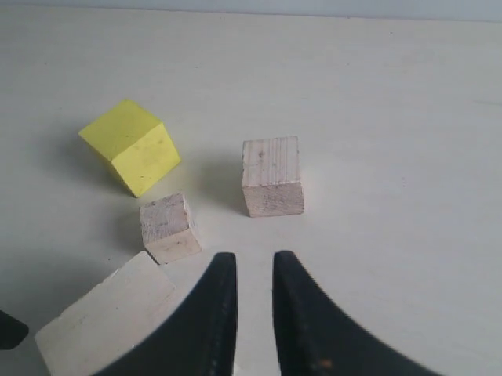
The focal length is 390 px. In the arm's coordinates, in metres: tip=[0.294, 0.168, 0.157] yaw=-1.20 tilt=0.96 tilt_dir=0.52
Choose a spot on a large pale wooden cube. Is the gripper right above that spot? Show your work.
Large pale wooden cube: at (272, 189)
Where the gripper would land: (298, 367)
Gap right in the picture ≈ -0.010 m
Gap up in the picture ≈ 0.125 m
Picture right, in the arm's axes = (cos(yaw), sin(yaw)) = (cos(-1.20), sin(-1.20)) = (0.362, -0.932)
Picture up, in the arm's axes = (-sin(yaw), cos(yaw)) = (0.932, 0.362)
Move = gap right × picture right + gap up × picture up = -0.010 × (0.362, -0.932) + 0.125 × (0.932, 0.362) = (0.113, 0.055) m
Goal = tip + move = (0.294, 0.168) + (0.113, 0.055) = (0.407, 0.223) m
Distance to move = √(0.113² + 0.055²) = 0.126 m
Lined up (within 0.02 m)? 0.126 ≥ 0.02, so no
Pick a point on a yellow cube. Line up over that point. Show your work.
Yellow cube: at (129, 139)
Where the gripper would land: (298, 367)
Gap right in the picture ≈ -0.140 m
Gap up in the picture ≈ 0.186 m
Picture right, in the arm's axes = (cos(yaw), sin(yaw)) = (cos(-1.20), sin(-1.20)) = (0.362, -0.932)
Picture up, in the arm's axes = (-sin(yaw), cos(yaw)) = (0.932, 0.362)
Move = gap right × picture right + gap up × picture up = -0.140 × (0.362, -0.932) + 0.186 × (0.932, 0.362) = (0.123, 0.198) m
Goal = tip + move = (0.294, 0.168) + (0.123, 0.198) = (0.417, 0.366) m
Distance to move = √(0.123² + 0.198²) = 0.233 m
Lined up to begin with (within 0.02 m)? 0.233 ≥ 0.02, so no
